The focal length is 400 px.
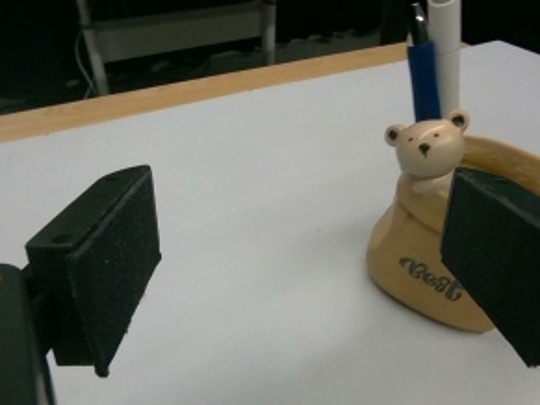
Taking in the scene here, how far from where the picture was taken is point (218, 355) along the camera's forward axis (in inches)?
7.81

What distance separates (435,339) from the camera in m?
0.207

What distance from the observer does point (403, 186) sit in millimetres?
192

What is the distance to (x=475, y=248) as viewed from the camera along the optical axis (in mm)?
98

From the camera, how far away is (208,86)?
19.06 inches

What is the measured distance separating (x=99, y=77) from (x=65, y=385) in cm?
158.6

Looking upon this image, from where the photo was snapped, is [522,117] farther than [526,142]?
Yes

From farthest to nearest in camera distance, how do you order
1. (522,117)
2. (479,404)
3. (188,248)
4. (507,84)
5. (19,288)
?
(507,84) > (522,117) > (188,248) > (479,404) > (19,288)

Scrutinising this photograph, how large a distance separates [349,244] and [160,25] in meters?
1.610

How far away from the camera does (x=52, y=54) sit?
1520mm

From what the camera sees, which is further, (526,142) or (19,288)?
(526,142)

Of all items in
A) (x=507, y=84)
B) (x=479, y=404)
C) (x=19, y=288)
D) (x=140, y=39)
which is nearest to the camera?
(x=19, y=288)

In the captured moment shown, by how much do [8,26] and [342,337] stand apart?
1.723 m

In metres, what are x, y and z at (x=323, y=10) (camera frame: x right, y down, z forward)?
(0.314, -1.118, 2.358)

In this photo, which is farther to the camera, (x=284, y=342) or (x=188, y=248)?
(x=188, y=248)

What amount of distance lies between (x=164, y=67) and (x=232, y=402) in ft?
6.923

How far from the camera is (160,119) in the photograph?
1.250ft

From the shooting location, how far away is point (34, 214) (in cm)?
27.7

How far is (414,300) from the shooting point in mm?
209

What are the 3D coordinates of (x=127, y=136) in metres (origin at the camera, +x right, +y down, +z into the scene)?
(-0.126, -0.058, 0.357)

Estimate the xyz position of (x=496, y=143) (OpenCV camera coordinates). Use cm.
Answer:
(11.8, -3.1, 21.0)

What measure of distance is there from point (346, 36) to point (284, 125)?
238.8 cm
